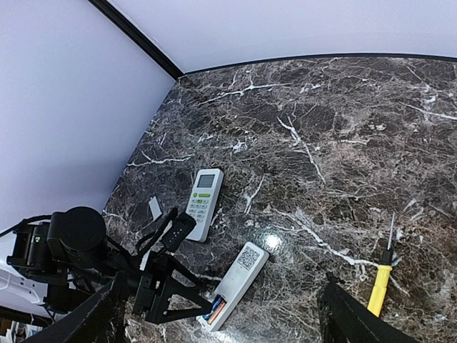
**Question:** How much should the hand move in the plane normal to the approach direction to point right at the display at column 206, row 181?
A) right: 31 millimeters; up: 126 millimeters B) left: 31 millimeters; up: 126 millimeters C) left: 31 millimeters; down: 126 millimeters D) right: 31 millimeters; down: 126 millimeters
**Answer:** C

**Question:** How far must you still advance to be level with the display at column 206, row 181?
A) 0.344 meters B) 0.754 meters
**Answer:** A

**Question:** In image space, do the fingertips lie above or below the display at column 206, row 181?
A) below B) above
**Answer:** A

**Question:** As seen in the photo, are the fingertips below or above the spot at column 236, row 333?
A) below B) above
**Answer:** B

